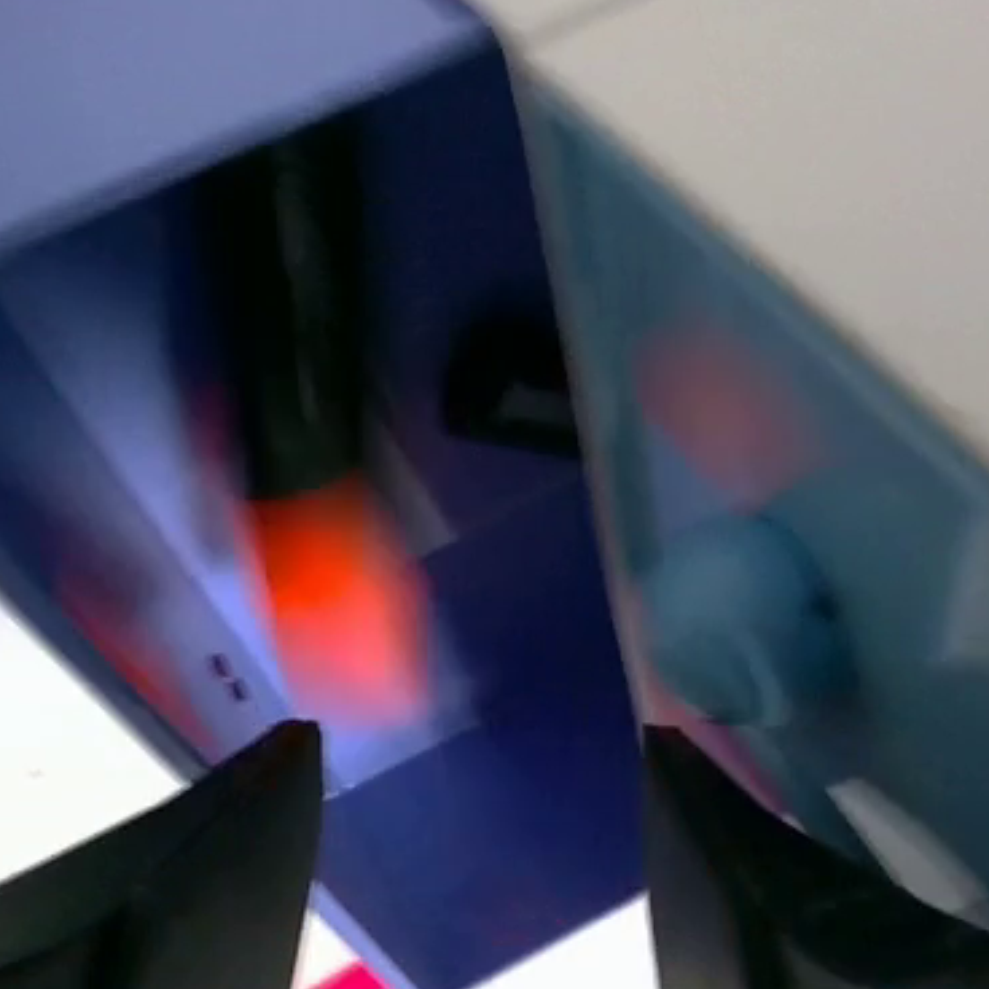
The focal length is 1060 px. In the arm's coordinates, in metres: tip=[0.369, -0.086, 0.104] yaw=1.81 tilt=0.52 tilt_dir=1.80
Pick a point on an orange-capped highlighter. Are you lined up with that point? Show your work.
Orange-capped highlighter: at (313, 485)
Spot straight below the gripper: (290, 453)
Error right in the image ≈ 0.003 m
Error up in the image ≈ -0.009 m
Image right, in the arm's axes = (cos(yaw), sin(yaw)) = (cos(1.81), sin(1.81)) = (-0.237, 0.972)
Image up, in the arm's axes = (-sin(yaw), cos(yaw)) = (-0.972, -0.237)
Move = error right × image right + error up × image up = 0.003 × (-0.237, 0.972) + (-0.009) × (-0.972, -0.237) = (0.008, 0.005) m
Target = tip + move = (0.369, -0.086) + (0.008, 0.005) = (0.377, -0.081) m
Length of the move = √(0.008² + 0.005²) = 0.009 m
Lined up (within 0.02 m)? 0.009 < 0.02, so yes
